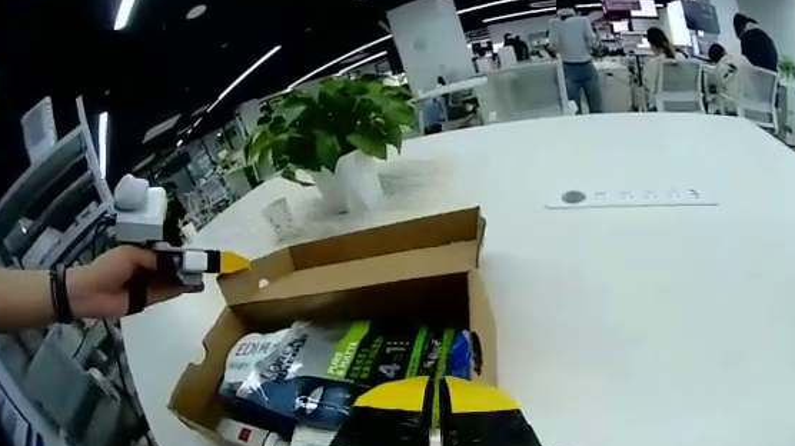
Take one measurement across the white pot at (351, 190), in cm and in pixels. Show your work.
Real size ≈ 13.0 cm
Edge pixels: (325, 200), (376, 175)
Apparent size = √((376 − 325)² + (200 − 175)²) = 57 px
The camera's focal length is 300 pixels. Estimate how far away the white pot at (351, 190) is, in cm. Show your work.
Distance = focal length × real size / apparent size = 300 × 13.0 / 57 = 68.4 cm
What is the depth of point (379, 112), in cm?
57.5
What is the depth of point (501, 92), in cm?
161.6
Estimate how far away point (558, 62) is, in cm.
137.0
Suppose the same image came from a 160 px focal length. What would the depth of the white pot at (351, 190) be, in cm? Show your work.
Distance = focal length × real size / apparent size = 160 × 13.0 / 57 = 36.5 cm
